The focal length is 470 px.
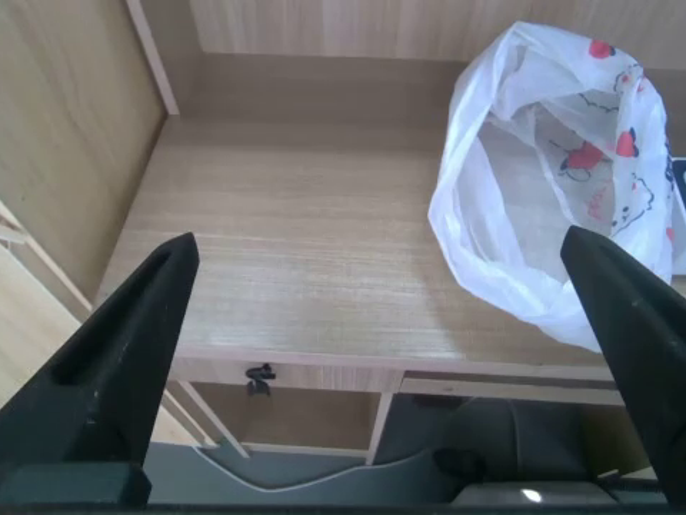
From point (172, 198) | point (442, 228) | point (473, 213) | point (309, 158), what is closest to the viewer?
point (442, 228)

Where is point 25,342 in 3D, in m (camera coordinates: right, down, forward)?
(-0.392, 0.105, 0.570)

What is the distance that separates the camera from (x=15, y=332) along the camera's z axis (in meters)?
0.546

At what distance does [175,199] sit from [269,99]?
0.206 meters

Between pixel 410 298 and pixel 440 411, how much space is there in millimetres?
742

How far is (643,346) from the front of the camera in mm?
95

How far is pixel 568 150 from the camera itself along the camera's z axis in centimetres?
57.6

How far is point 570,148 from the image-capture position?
1.888 feet

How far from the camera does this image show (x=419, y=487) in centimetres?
102.3

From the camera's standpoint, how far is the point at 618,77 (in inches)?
19.99

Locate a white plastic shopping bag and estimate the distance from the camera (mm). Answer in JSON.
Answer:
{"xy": [549, 186], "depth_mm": 556}

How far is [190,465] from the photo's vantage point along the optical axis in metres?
1.044

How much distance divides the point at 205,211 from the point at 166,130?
15.2 centimetres

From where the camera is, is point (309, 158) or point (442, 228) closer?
point (442, 228)

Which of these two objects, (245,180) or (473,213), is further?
(245,180)

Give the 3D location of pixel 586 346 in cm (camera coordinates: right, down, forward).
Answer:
(22.2, 8.2, 42.9)

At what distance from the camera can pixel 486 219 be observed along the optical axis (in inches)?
19.69

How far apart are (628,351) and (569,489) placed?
1.122 m
